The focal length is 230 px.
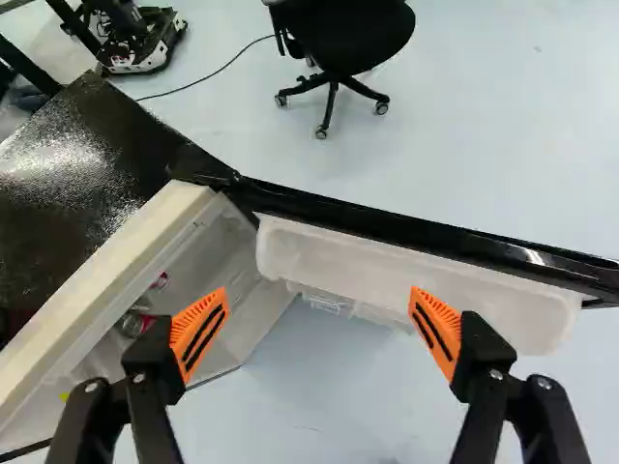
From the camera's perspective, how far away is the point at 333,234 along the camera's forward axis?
0.279 m

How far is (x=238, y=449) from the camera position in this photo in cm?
84.2

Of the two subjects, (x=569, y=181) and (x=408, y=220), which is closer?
(x=408, y=220)

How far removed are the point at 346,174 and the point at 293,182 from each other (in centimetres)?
28.7

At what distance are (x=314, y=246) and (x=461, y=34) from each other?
2092mm

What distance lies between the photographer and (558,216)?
1.045 m

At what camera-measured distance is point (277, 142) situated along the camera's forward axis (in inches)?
53.07

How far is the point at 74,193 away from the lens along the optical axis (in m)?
0.303

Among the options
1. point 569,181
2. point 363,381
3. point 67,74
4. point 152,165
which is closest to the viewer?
point 152,165

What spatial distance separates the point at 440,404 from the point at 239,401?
763mm

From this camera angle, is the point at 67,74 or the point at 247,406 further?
the point at 67,74

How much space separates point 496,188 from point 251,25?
6.923ft

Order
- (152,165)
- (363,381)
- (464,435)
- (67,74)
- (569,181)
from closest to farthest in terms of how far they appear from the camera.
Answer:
1. (464,435)
2. (152,165)
3. (363,381)
4. (569,181)
5. (67,74)

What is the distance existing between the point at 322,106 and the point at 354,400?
1.530m

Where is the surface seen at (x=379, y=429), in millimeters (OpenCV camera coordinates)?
(222, 684, 829)

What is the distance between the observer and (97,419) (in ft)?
0.297

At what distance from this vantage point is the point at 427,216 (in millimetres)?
1103

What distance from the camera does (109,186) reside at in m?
0.302

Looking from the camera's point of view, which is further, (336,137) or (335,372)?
(336,137)

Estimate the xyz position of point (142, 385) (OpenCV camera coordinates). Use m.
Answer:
(-0.077, 0.063, 0.099)

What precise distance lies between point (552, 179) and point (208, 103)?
2019 mm

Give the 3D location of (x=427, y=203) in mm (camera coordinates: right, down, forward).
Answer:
(534, -188, 1125)

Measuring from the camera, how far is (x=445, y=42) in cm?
150.4
